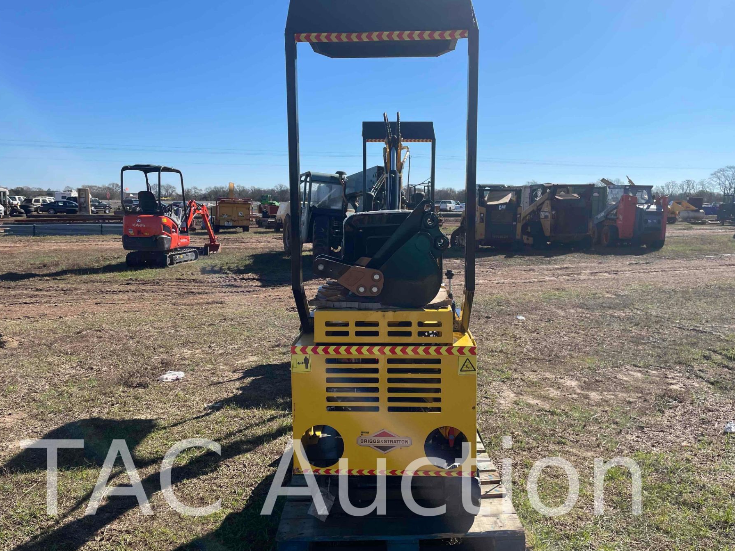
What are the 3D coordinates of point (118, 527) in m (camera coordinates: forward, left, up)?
(3.21, 1.49, -1.51)

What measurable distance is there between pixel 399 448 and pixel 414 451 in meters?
0.09

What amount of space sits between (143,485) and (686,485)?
367 centimetres

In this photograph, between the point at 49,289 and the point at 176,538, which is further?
the point at 49,289

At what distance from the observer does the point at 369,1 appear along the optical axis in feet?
9.92

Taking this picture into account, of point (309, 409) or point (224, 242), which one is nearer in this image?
point (309, 409)

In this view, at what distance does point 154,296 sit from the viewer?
1047 cm

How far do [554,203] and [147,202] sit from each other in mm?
12913

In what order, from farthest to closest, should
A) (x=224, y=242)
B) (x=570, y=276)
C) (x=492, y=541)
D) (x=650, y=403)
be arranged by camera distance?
(x=224, y=242)
(x=570, y=276)
(x=650, y=403)
(x=492, y=541)

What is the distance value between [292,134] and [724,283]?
12284mm

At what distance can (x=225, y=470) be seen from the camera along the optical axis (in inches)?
151

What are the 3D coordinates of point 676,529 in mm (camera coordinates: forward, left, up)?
(3100, -1809, -1489)

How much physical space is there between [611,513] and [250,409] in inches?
119

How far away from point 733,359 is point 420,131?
16.2ft

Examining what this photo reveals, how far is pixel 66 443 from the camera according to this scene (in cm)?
423

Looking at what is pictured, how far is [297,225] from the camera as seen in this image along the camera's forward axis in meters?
3.29

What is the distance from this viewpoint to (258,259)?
16.0 m

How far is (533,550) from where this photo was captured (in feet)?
9.71

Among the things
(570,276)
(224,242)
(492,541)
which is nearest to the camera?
(492,541)

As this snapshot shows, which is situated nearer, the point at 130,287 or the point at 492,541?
the point at 492,541

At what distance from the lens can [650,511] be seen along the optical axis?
10.8 ft

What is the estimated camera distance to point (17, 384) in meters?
5.41

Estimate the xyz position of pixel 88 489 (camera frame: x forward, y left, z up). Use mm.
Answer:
(3614, 1876, -1438)
